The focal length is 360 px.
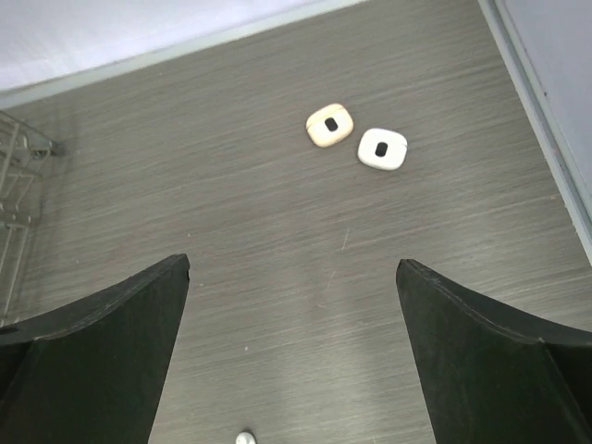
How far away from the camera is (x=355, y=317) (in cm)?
39.1

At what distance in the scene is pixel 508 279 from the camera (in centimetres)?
37.6

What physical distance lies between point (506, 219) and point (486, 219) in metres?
0.021

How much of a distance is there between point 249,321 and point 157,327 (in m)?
0.302

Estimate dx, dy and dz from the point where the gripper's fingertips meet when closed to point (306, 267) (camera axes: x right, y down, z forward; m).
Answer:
(0.013, 0.035, 0.263)

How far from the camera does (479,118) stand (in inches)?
16.62

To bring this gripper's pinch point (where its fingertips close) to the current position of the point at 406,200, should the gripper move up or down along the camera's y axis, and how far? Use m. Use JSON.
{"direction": "up", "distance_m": 0.042}

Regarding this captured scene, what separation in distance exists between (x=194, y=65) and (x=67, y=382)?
1.685ft

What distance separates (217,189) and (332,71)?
21.2 centimetres

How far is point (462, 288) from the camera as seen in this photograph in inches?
4.14

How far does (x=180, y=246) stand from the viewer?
44.4 centimetres

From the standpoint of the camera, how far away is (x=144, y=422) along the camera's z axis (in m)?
0.108

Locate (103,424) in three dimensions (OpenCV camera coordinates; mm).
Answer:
(-46, 48, 85)

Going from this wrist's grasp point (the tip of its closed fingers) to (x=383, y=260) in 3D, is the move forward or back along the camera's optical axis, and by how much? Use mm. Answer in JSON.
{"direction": "forward", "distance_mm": 251}

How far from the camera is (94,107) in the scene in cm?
51.8

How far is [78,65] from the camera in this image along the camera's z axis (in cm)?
53.5

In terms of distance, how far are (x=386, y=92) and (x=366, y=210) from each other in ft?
0.504

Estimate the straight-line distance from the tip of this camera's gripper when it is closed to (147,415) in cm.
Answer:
7.2

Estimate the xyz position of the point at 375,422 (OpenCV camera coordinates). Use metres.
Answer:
(0.079, 0.203, 0.363)

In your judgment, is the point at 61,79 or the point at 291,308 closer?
the point at 291,308

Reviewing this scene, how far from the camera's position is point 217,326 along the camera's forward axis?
41.3cm

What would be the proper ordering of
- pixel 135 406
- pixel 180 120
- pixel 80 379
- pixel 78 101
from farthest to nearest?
pixel 78 101, pixel 180 120, pixel 135 406, pixel 80 379

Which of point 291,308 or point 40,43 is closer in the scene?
point 291,308

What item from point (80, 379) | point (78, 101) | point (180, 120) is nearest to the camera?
point (80, 379)

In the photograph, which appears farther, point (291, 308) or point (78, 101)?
point (78, 101)

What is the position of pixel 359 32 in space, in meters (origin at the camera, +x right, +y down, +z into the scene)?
(0.082, -0.250, 0.477)

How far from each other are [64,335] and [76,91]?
1.908 ft
